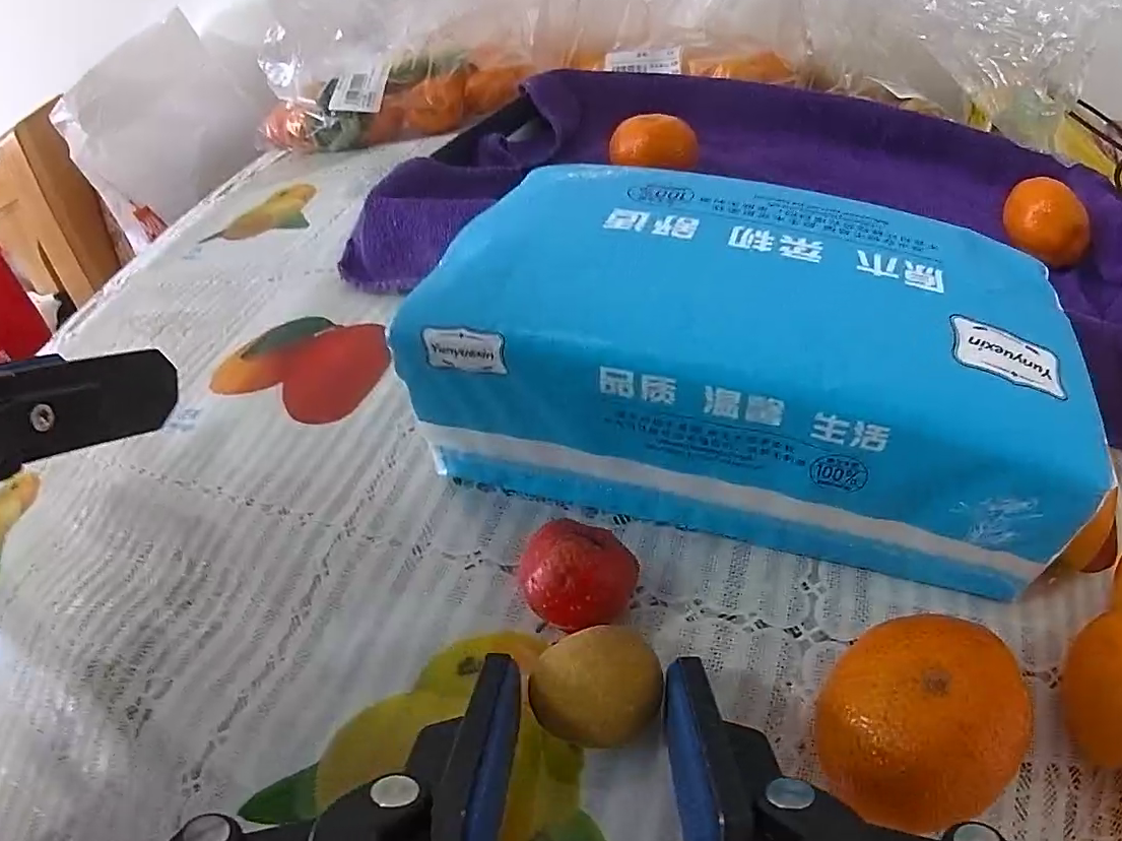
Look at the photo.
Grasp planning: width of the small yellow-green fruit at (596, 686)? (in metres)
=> approximately 0.025 metres
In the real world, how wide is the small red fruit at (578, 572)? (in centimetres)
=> approximately 2.5 centimetres
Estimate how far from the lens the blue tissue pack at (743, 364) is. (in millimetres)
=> approximately 107 millimetres
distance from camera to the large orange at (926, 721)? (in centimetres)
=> approximately 9.0 centimetres
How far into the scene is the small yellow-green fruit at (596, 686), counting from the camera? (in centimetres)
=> approximately 11.0 centimetres
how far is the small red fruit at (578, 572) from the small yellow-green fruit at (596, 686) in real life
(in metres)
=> approximately 0.025 metres
